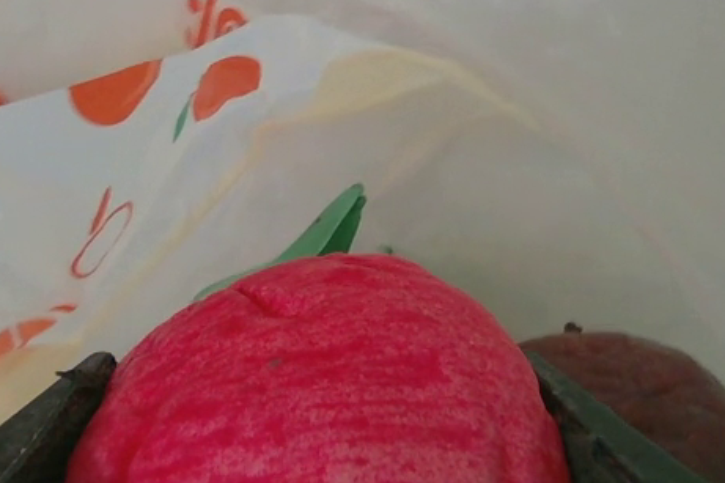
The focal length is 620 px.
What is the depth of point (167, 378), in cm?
7.4
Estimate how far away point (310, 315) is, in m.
0.076
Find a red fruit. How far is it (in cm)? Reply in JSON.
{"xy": [342, 397], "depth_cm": 6.5}
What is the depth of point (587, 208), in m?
0.256
